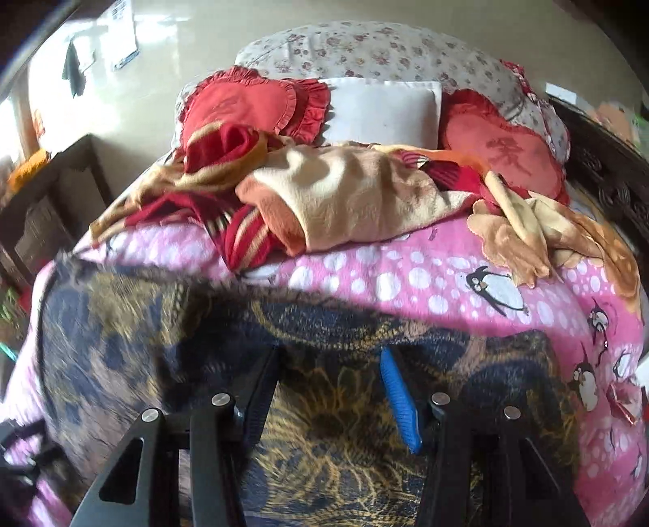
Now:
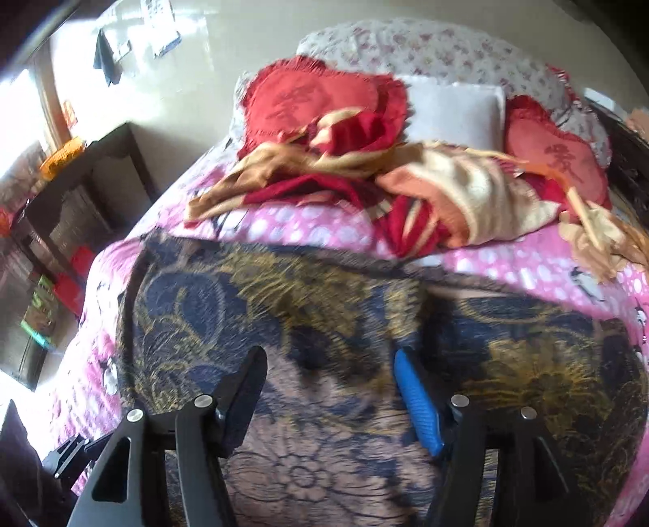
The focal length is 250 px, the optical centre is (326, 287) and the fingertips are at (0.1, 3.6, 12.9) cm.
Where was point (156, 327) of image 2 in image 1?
[52, 333]
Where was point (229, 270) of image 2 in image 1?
[91, 287]
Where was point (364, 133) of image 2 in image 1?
[222, 145]
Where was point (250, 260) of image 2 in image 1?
[102, 277]
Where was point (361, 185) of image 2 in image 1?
[209, 199]
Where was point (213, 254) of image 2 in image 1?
[89, 274]
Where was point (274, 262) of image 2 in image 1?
[113, 278]
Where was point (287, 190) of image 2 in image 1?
[152, 212]
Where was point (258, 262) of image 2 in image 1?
[105, 279]
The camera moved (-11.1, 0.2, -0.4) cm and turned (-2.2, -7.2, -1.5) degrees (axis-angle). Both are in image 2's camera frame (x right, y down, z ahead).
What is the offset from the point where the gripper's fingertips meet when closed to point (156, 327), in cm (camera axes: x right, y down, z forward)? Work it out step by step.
Match in image 1: (52, 333)
Lens distortion: too large to triangulate
Estimated depth ≈ 15.4 cm
Right of the camera ≈ -12.7 cm
Down from the camera ≈ 3.0 cm
Offset = (right, down, depth) - fingertips = (-12.7, 3.0, 15.4) - (0.1, 3.6, 12.9) = (-12.8, -0.6, 2.5) cm
Would the fingertips close on that exact spot? no
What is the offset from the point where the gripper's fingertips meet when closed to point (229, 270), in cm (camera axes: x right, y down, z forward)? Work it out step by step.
Match in image 1: (91, 287)
Lens distortion: too large to triangulate
Estimated depth ≈ 16.2 cm
Right of the camera ≈ -6.6 cm
Down from the camera ≈ -1.1 cm
Offset = (right, down, depth) - fingertips = (-6.6, -1.1, 16.2) - (0.1, 3.6, 12.9) = (-6.7, -4.7, 3.3) cm
Would the fingertips close on that exact spot? no
